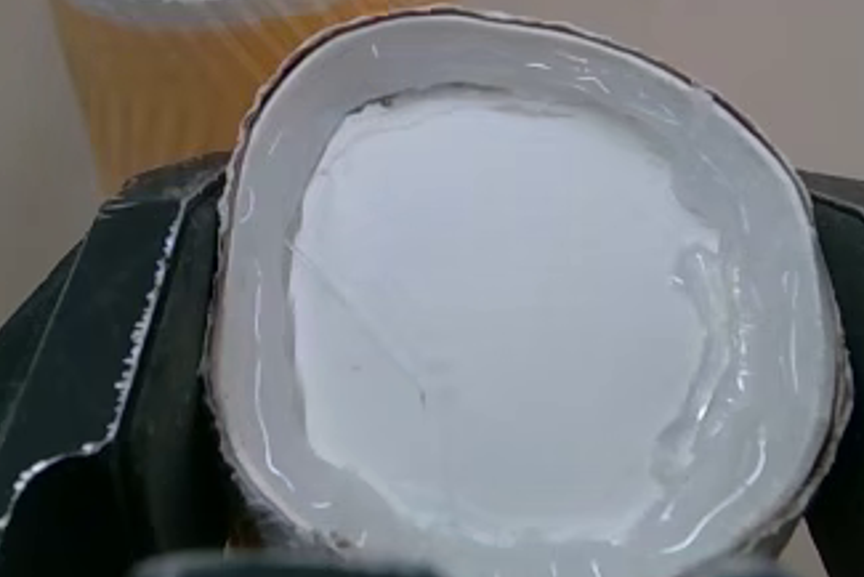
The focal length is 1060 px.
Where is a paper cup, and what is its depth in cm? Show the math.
Position in the image: (527, 354)
Endpoints: (218, 289), (844, 355)
Apparent size = √((844 − 218)² + (355 − 289)²) = 629 px
Physical size ≈ 4.5 cm
Distance from the camera = focal length × physical size / apparent size = 1060 × 4.5 / 629 = 7.6 cm
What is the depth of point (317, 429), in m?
0.071
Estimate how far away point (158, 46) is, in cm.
12.5
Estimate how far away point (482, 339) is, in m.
0.077
